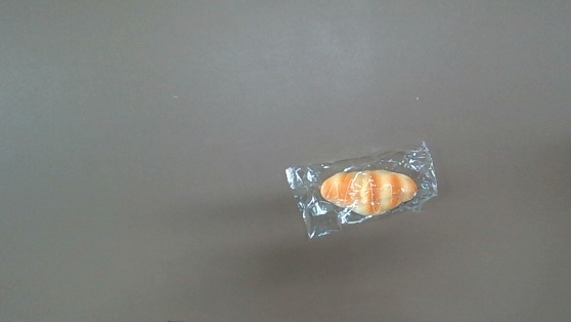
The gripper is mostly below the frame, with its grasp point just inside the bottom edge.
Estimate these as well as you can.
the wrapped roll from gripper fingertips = 39.5 centimetres
